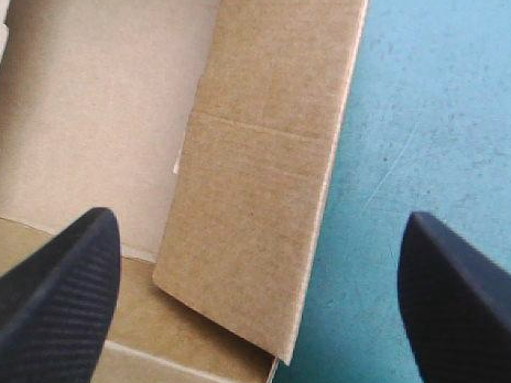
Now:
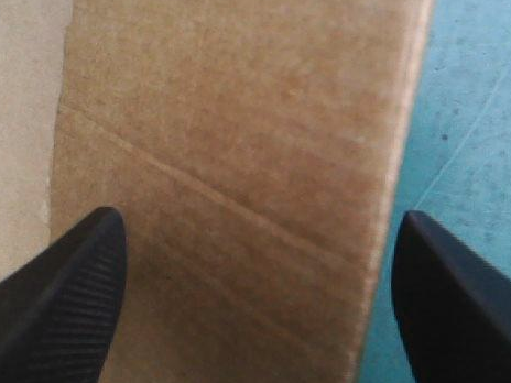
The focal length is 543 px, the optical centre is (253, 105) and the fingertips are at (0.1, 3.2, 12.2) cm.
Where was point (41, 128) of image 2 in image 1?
[178, 130]
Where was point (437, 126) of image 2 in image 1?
[381, 152]
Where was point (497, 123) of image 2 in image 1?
[413, 153]
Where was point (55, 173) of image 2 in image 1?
[185, 146]
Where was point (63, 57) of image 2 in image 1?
[196, 91]
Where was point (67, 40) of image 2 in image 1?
[200, 81]
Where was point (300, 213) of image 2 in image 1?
[309, 127]
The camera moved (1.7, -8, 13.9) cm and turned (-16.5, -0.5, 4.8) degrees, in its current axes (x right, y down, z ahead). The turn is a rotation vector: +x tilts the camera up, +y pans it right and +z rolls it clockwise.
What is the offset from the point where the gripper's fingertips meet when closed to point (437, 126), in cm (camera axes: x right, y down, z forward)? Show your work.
Match in image 1: (381, 152)
Lens distortion: small
With the camera's turn undone = (381, 152) rotated by (16.5, 0.5, -4.8) degrees = (386, -17)
Shift in y = -17 - 126 = -143 px
Pixels from centre = -17 - 105 = -122 px
Depth = (focal length * move down - pixels from centre * move ahead) / shift = (543 * (-8) - (-122) * 13.9) / (-143) = (-4344 - (-1695.8)) / (-143) = -2648.2 / (-143) = 18.5 cm
Right of the camera = (x - centre x) * depth / focal length = (437 - 253) * 18.5 / 543 = 6.3 cm
Down from the camera = (y - centre y) * depth / focal length = (126 - 105) * 18.5 / 543 = 0.7 cm
Offset = (right, down, depth) - fingertips = (6.3, 0.7, 18.5) - (0.1, 3.2, 12.2) = (6.2, -2.5, 6.3) cm
Is that point where the fingertips would close? no
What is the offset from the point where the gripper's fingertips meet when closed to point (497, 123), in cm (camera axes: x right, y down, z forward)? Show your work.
Match in image 1: (413, 153)
Lens distortion: small
With the camera's turn undone = (413, 153) rotated by (16.5, 0.5, -4.8) degrees = (418, -19)
Shift in y = -19 - 123 = -142 px
Pixels from centre = -19 - 105 = -124 px
Depth = (focal length * move down - pixels from centre * move ahead) / shift = (543 * (-8) - (-124) * 13.9) / (-142) = (-4344 - (-1723.6)) / (-142) = -2620.4 / (-142) = 18.5 cm
Right of the camera = (x - centre x) * depth / focal length = (497 - 253) * 18.5 / 543 = 8.3 cm
Down from the camera = (y - centre y) * depth / focal length = (123 - 105) * 18.5 / 543 = 0.6 cm
Offset = (right, down, depth) - fingertips = (8.3, 0.6, 18.5) - (0.1, 3.2, 12.2) = (8.2, -2.6, 6.3) cm
Is that point where the fingertips would close? no
